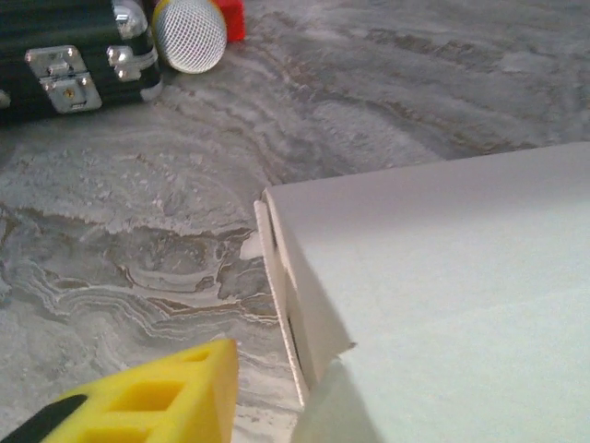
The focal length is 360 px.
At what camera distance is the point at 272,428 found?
0.15 meters

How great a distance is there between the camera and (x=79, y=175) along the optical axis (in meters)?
0.21

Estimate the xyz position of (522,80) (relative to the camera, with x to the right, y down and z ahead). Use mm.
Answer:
(185, -117, 298)

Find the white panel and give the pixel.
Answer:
[452, 277]

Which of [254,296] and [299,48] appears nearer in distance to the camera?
[254,296]

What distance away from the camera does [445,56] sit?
1.018ft

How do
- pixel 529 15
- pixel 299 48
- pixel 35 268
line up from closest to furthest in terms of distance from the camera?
1. pixel 35 268
2. pixel 299 48
3. pixel 529 15

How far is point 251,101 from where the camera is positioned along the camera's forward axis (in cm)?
26.1

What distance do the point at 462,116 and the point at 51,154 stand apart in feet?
0.92

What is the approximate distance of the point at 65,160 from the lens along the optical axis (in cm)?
22.0

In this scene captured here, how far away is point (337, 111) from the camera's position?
10.27 inches

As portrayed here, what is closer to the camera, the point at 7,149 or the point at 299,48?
the point at 7,149

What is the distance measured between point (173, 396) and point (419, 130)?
236mm

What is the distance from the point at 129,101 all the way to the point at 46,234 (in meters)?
0.10

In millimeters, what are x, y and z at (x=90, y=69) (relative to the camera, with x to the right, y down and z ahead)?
(-124, -90, 212)

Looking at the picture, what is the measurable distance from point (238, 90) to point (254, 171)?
0.08 metres

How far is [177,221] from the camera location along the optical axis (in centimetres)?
20.1

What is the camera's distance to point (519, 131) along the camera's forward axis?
0.858ft
